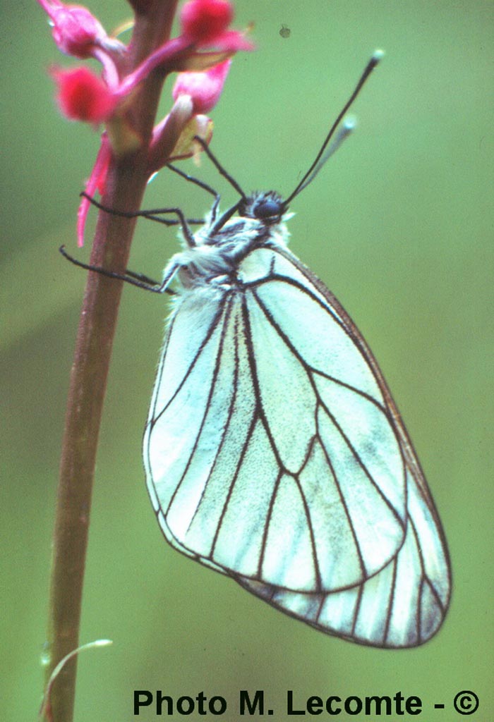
how far away is the butterfly at pixel (x=288, y=432) from the camera in this shot
A. 7.8 centimeters
B. 4.4 centimeters
A
